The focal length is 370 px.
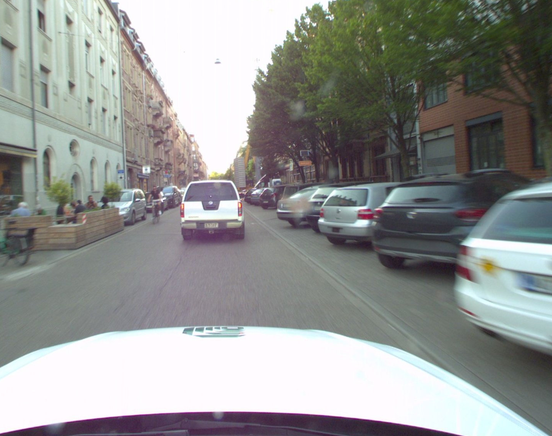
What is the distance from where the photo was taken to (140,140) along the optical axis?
118 feet

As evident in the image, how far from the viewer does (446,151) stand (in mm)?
21848

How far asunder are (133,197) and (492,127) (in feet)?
53.7

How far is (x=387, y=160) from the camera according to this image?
28430 millimetres

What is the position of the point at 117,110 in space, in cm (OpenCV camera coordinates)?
(-1281, -856, 2771)

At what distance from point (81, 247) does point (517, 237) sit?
9193mm

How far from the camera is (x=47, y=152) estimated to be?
15970 millimetres

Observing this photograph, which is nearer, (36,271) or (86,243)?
(36,271)

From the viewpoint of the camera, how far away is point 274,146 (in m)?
36.9

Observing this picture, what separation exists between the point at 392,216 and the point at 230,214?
16.0 feet

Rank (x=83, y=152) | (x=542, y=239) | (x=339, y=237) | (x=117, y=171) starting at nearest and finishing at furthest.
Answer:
(x=542, y=239) → (x=339, y=237) → (x=83, y=152) → (x=117, y=171)

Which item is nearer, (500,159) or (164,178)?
(500,159)

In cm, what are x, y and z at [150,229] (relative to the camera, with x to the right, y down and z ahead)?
(-489, 44, 1380)

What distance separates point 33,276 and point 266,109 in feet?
72.7

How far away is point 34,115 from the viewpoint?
551 inches

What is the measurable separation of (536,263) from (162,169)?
4687 cm

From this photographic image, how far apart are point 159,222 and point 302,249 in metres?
9.91

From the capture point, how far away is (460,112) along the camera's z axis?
2009 centimetres

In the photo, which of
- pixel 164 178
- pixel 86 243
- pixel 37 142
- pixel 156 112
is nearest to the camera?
pixel 86 243

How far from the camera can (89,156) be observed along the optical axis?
20.9 metres

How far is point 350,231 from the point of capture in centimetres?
855

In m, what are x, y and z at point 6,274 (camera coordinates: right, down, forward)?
(-4.94, 1.05, 6.16)

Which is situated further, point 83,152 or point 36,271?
point 83,152
